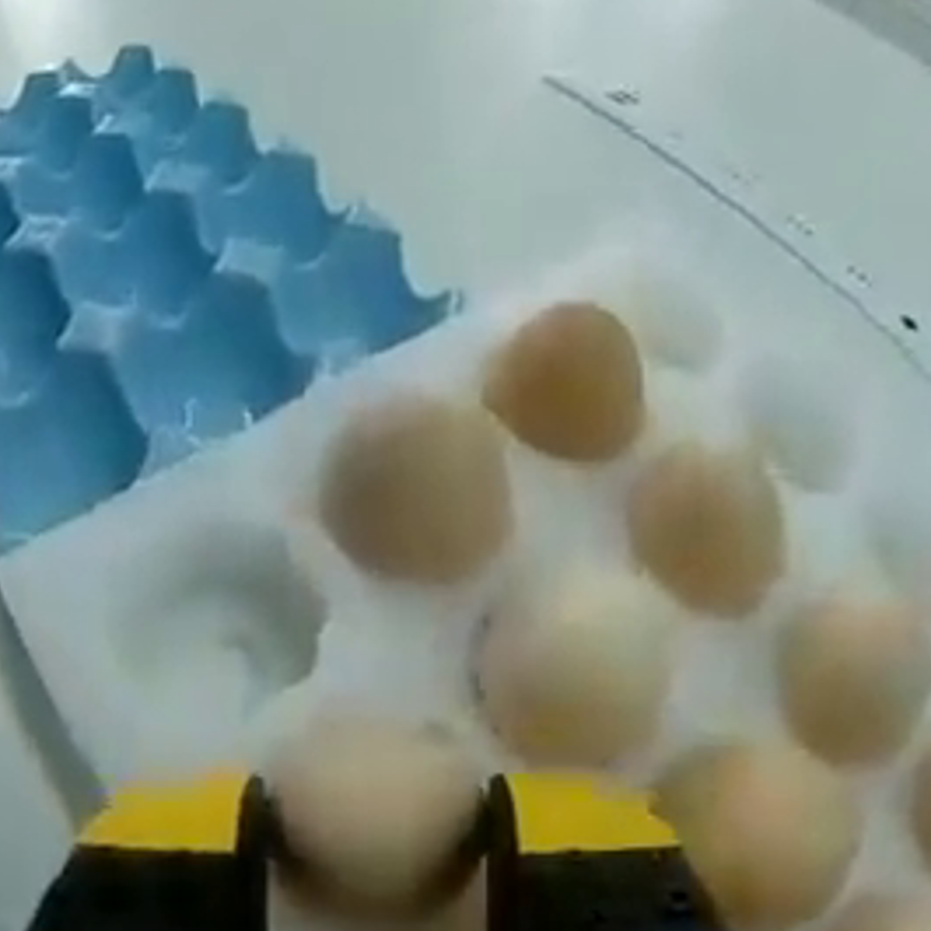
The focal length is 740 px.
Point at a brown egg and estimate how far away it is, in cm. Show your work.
Position in the image: (565, 390)
Endpoints: (484, 381), (642, 381)
Apparent size = 642 - 484 = 158 px
Physical size ≈ 4.0 cm
Depth = focal length * physical size / apparent size = 740 * 4.0 / 158 = 18.7 cm
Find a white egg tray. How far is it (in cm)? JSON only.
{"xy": [194, 617], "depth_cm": 14.6}
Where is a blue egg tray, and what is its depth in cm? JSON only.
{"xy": [124, 278], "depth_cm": 21.8}
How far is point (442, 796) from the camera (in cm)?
10.4
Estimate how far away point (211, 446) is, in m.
0.170
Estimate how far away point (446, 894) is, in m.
0.103
